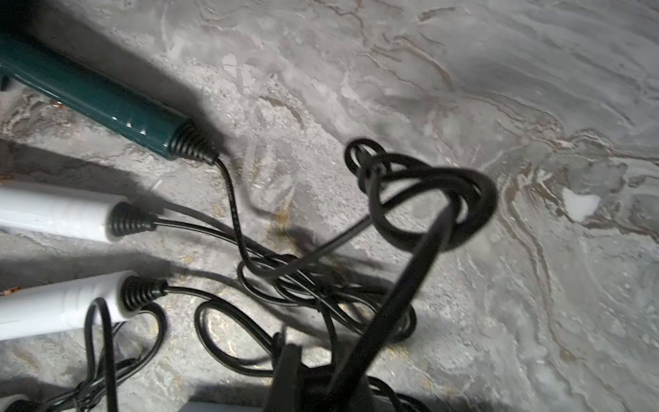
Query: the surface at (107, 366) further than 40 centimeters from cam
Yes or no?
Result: no
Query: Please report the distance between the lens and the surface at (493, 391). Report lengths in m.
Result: approximately 0.240 meters
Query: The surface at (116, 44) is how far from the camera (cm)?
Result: approximately 25.1 centimeters
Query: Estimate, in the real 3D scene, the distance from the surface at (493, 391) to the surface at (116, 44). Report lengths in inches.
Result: approximately 14.3 inches
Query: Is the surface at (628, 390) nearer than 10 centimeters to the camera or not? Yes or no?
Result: no
